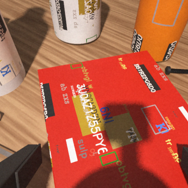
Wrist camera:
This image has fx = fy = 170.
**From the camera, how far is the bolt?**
23.6 centimetres.

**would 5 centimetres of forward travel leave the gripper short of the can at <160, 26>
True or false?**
True.

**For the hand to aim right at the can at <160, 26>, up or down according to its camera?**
Up.

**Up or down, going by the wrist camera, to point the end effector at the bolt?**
Up.

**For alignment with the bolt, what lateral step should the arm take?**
Right: 9.1 centimetres.

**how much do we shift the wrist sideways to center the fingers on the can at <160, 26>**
Right: 5.9 centimetres.

